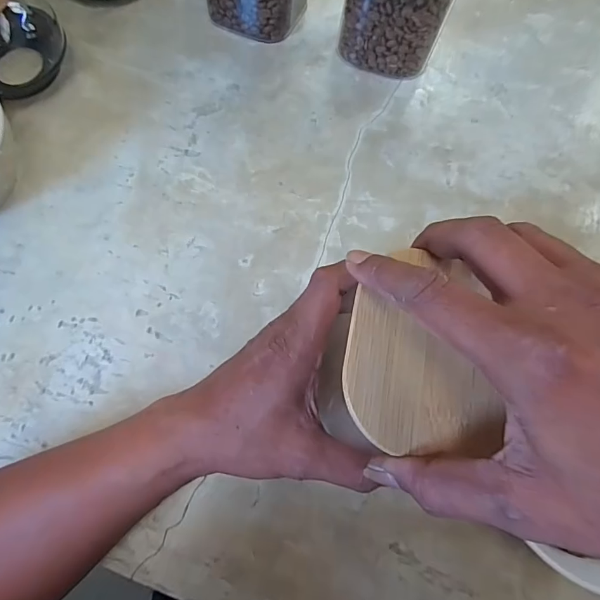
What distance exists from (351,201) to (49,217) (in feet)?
0.858

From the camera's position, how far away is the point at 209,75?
40.6 cm

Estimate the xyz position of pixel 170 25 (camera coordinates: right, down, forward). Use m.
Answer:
(-0.135, -0.287, 0.417)

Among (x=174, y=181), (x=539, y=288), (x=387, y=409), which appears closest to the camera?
(x=539, y=288)

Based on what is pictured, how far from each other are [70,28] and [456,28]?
1.344 ft

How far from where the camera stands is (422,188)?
38.9 centimetres

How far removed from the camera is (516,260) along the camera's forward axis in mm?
173

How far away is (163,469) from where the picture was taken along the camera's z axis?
0.245 metres

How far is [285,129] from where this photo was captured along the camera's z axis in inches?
15.47

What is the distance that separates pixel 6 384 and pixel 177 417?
0.158m

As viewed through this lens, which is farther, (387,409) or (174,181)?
(174,181)

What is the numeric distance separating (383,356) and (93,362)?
22.9 cm

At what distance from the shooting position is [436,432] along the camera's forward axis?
0.678 ft

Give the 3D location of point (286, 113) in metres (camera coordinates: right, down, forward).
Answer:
(-0.014, -0.180, 0.398)

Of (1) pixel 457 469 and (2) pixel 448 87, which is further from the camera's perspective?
(2) pixel 448 87

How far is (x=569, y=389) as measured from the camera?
143mm

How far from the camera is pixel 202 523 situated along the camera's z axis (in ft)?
0.999

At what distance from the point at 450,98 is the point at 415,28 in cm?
8.1

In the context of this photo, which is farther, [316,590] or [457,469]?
[316,590]

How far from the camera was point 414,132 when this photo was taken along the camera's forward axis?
40.5 cm

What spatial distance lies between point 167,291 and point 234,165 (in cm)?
13.0

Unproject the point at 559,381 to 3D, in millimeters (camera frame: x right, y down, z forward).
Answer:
(82, 25, 143)

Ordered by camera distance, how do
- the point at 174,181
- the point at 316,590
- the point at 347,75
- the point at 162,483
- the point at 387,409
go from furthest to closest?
1. the point at 347,75
2. the point at 174,181
3. the point at 316,590
4. the point at 162,483
5. the point at 387,409
